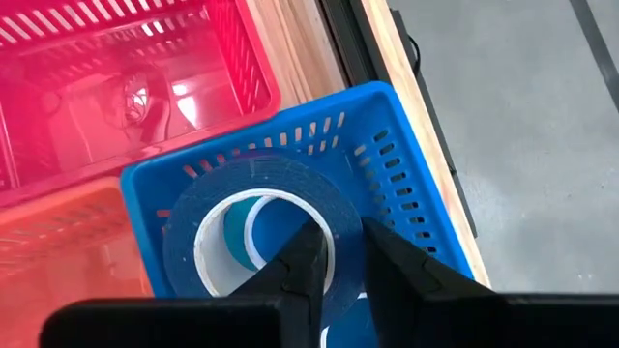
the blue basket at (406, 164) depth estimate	5.3 inches
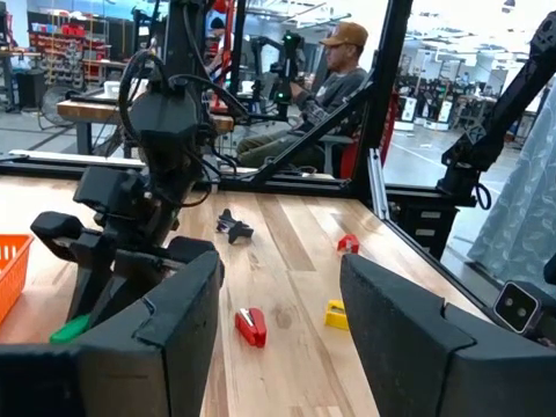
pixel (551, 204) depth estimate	93.1 inches
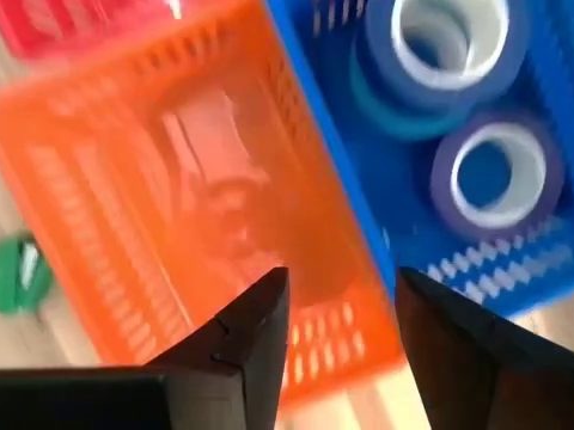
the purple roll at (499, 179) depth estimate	7.4 inches
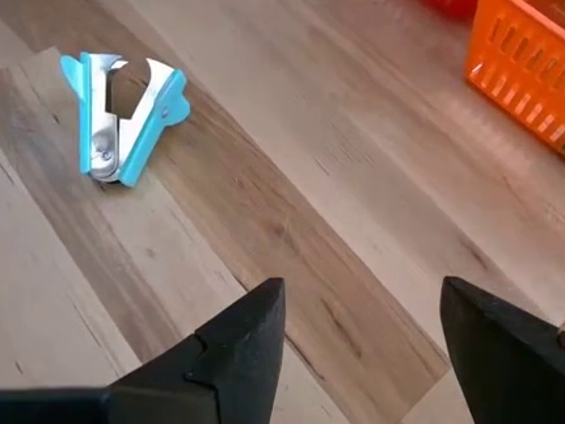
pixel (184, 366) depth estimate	2.6 inches
